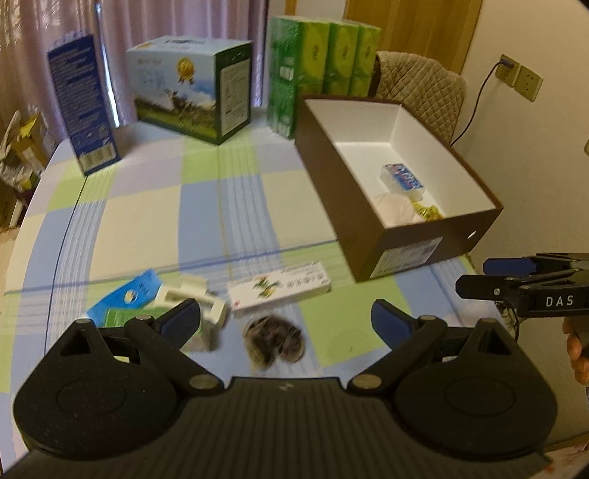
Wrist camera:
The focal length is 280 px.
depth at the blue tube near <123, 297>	31.6 cm
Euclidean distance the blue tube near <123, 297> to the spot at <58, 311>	12.2 cm
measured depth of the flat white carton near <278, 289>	33.7 cm
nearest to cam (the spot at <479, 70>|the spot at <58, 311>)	The spot at <58, 311>
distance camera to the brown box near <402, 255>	35.3 cm
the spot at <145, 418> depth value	4.3 cm
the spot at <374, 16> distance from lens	53.9 cm
